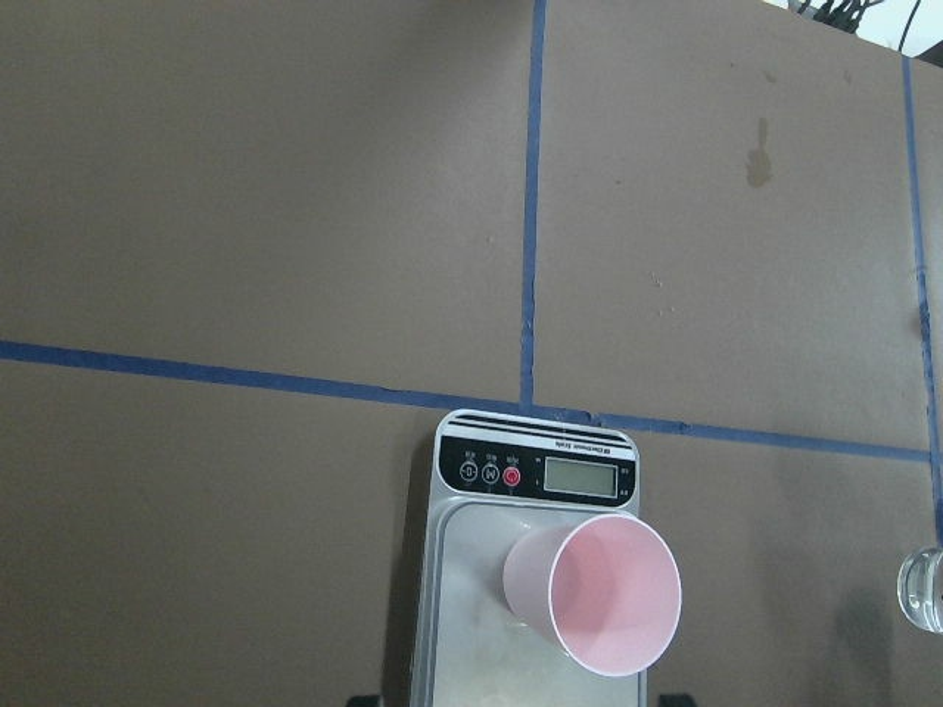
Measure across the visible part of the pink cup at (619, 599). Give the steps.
Physical size ≈ 9.4 cm
Opposite edges: (532, 533), (671, 638)
Size in pixels = √((671 - 532)² + (638 - 533)²) = 174 px
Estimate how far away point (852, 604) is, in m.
0.552
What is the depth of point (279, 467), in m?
0.420
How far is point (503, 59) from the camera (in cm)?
53.5
